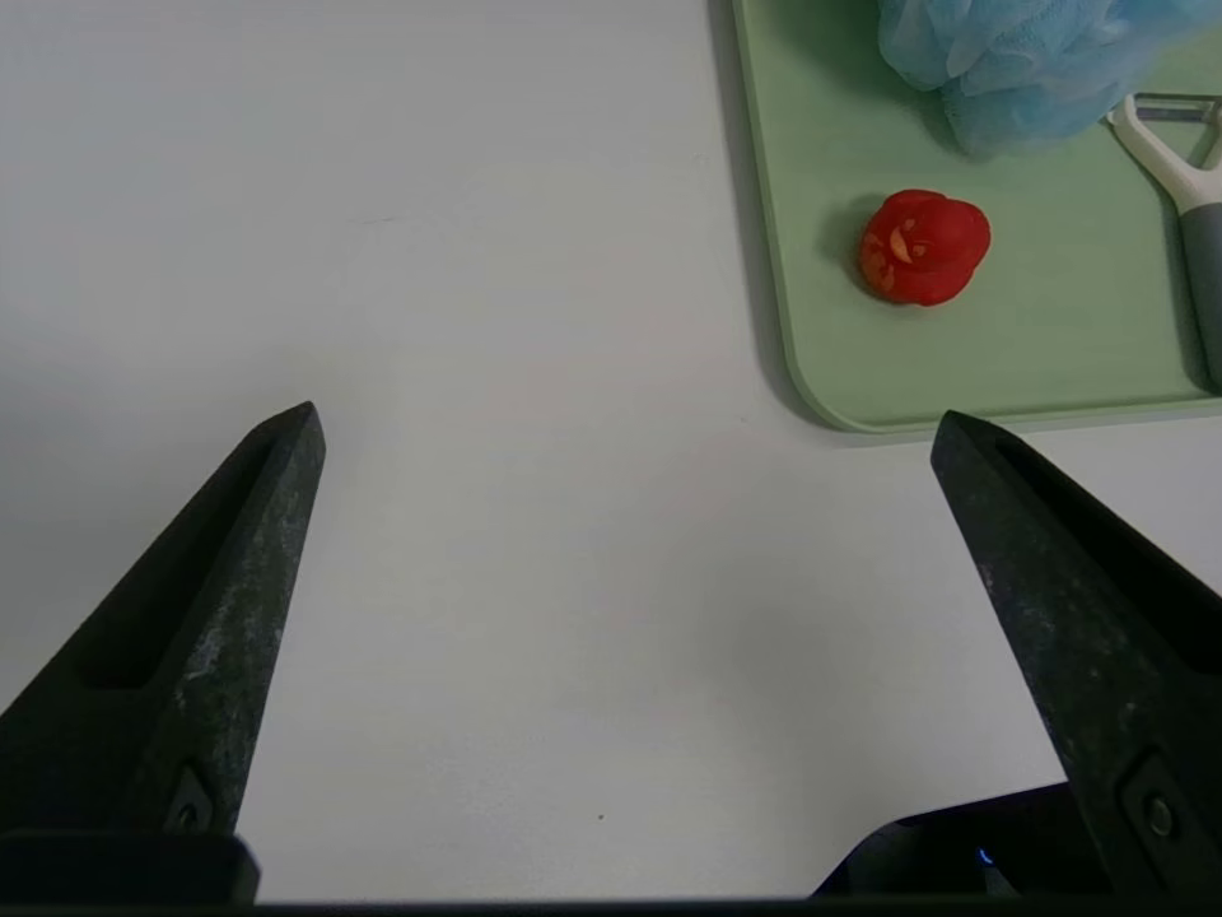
Operator: Planning a pinch grasp: is the red rubber duck narrower than the 0.06 m finger gap?
(A) No
(B) Yes
Robot: B
Operator: Camera distance of the red rubber duck?
(A) 0.940 m
(B) 0.648 m
(C) 0.447 m
(D) 0.308 m
Robot: D
